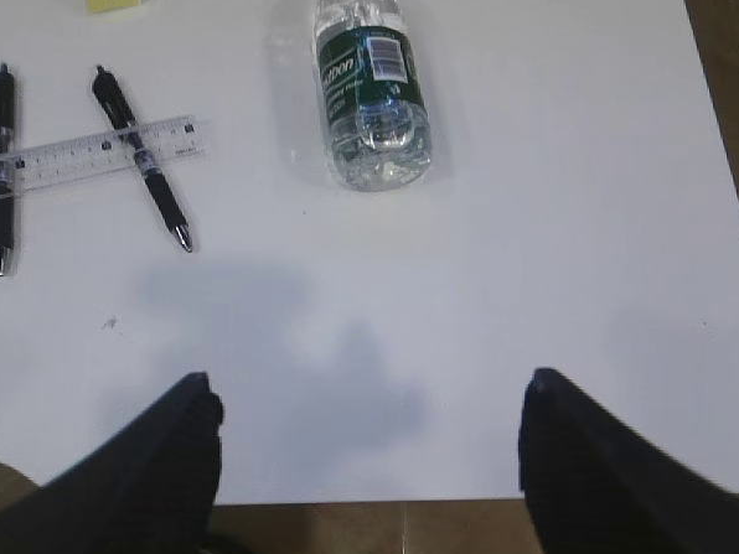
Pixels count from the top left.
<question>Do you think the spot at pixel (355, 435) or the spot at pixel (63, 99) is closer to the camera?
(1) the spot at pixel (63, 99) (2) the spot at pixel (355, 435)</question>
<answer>2</answer>
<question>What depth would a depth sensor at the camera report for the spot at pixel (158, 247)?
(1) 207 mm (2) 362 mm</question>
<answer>2</answer>
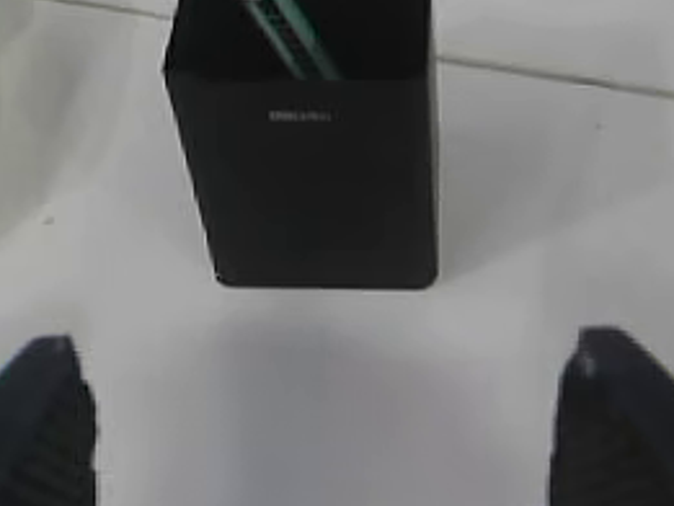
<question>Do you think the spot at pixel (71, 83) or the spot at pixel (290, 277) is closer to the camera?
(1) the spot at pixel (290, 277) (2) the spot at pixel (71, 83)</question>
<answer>1</answer>
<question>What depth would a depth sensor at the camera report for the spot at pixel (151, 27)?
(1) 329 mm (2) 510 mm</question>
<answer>2</answer>
